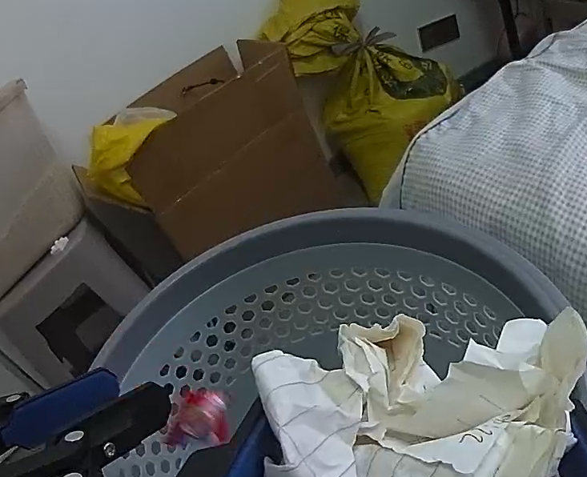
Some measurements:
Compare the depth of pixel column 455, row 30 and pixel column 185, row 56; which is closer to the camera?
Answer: pixel column 185, row 56
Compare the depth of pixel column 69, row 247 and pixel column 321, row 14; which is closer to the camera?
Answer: pixel column 69, row 247
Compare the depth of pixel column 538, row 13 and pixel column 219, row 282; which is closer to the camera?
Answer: pixel column 219, row 282
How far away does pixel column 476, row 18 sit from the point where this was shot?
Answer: Somewhere near 149.1cm.
